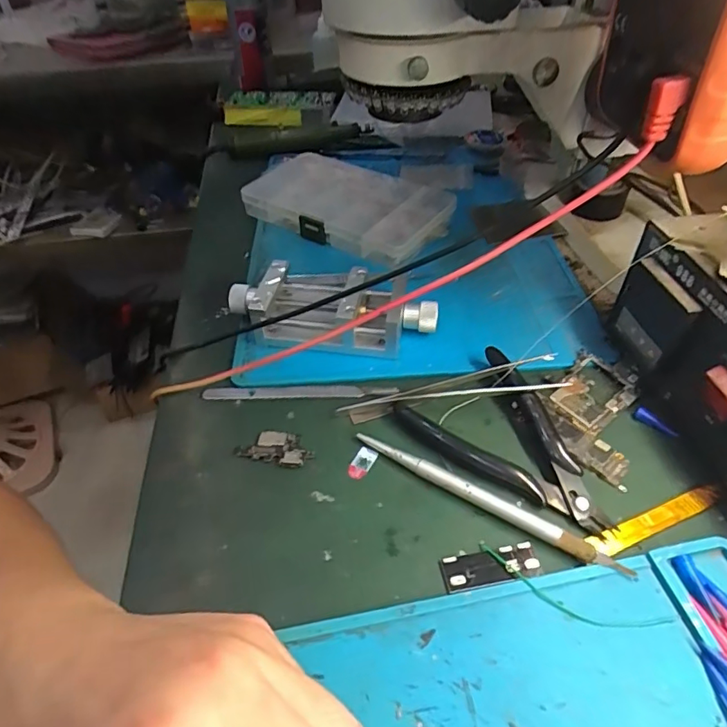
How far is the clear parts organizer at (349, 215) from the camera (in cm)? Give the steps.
Opposite edges: (254, 181), (442, 234)
Real size parallel to the image plane ~ 16.9 cm
Size in the image = sqrt((442 - 254)**2 + (234 - 181)**2) = 195 px
Focal length ~ 510 px
Distance from the camera = focal length * real size / size in the image = 510 * 16.9 / 195 = 44.2 cm
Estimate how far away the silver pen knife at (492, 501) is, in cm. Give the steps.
Opposite edges: (357, 433), (633, 577)
Real size parallel to the image plane ~ 15.4 cm
Size in the image = sqrt((633 - 357)**2 + (577 - 433)**2) = 311 px
Distance from the camera = focal length * real size / size in the image = 510 * 15.4 / 311 = 25.3 cm
